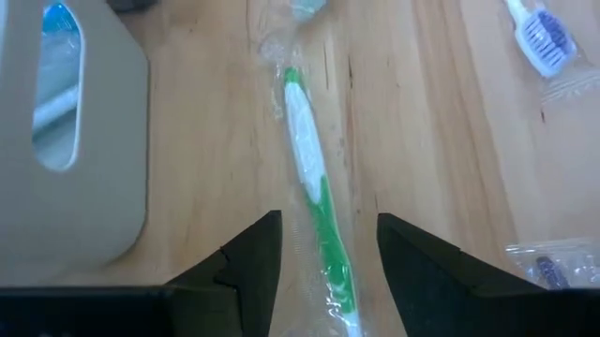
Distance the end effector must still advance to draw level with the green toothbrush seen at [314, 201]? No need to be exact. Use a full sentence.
Along the tool axis, the green toothbrush seen at [314, 201] sits beyond the tool tip by 3 centimetres.
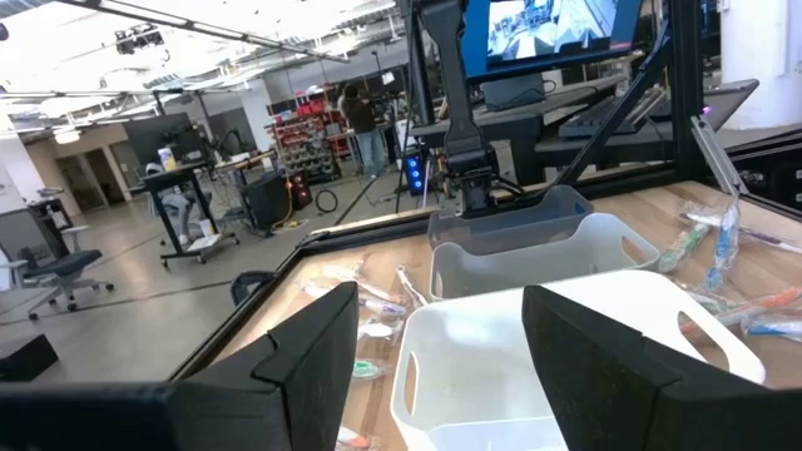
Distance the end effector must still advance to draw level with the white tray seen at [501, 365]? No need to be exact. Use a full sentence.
Along the tool axis, the white tray seen at [501, 365] sits beyond the tool tip by 18 centimetres.
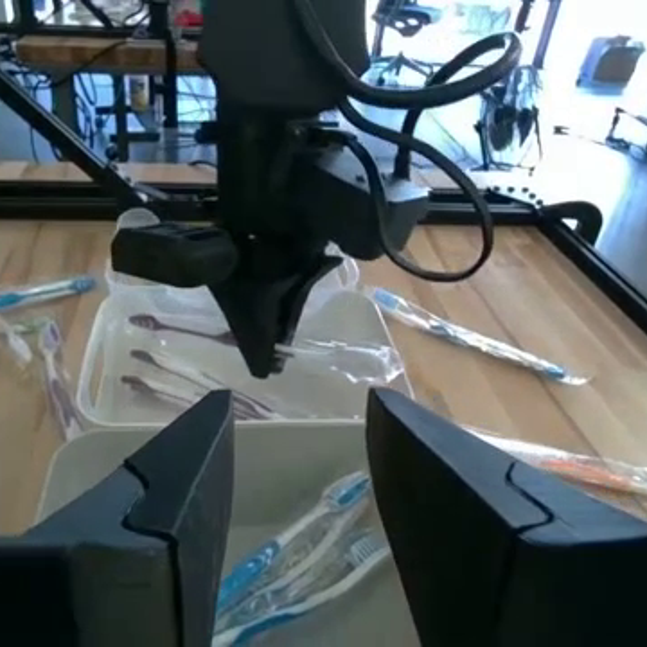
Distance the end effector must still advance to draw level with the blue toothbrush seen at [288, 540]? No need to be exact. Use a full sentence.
Along the tool axis, the blue toothbrush seen at [288, 540] sits beyond the tool tip by 14 centimetres.
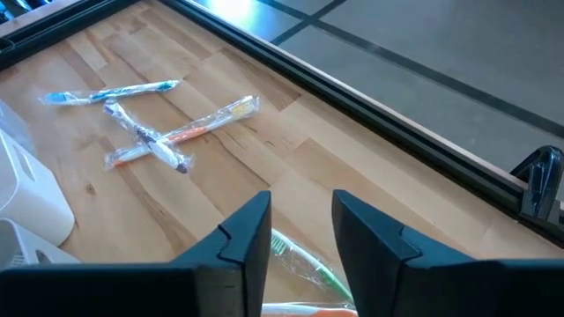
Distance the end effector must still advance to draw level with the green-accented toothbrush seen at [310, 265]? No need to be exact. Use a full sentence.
Along the tool axis, the green-accented toothbrush seen at [310, 265] sits beyond the tool tip by 10 centimetres.
